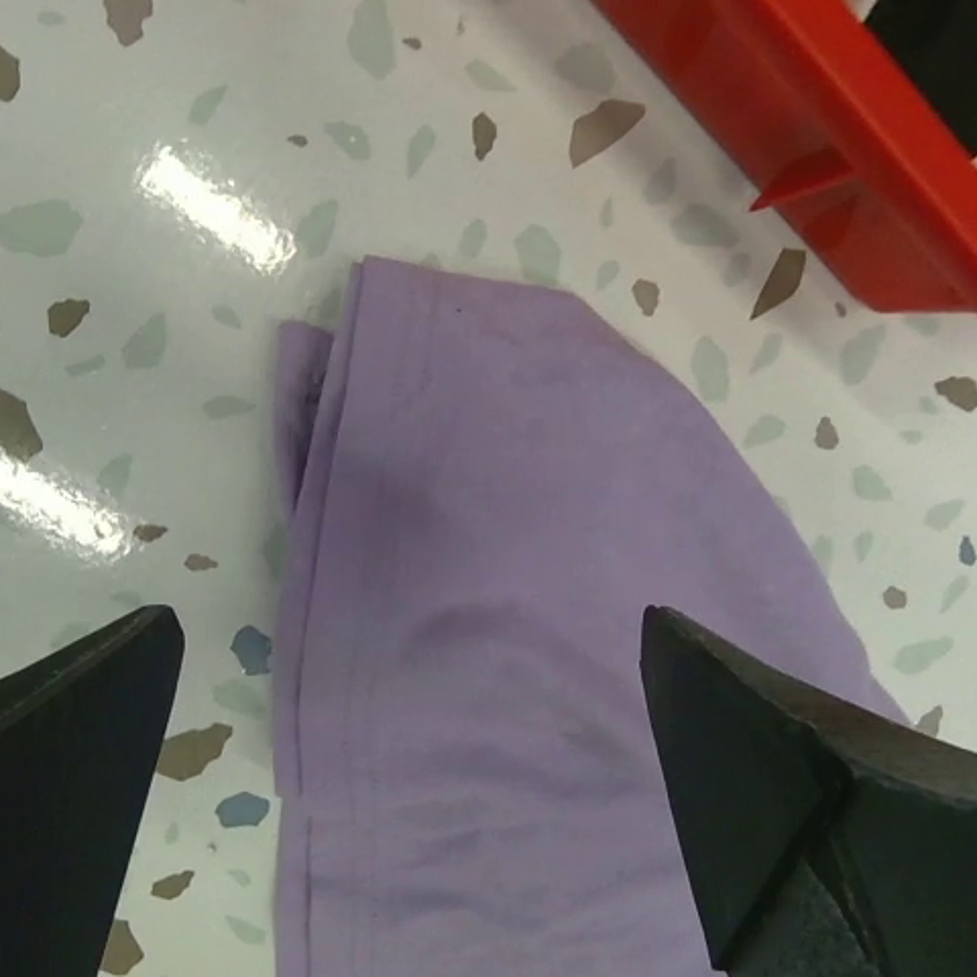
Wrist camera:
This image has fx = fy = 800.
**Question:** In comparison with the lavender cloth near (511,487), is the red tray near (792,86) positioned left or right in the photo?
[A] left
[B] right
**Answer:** B

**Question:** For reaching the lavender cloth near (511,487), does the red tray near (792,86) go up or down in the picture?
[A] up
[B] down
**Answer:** B

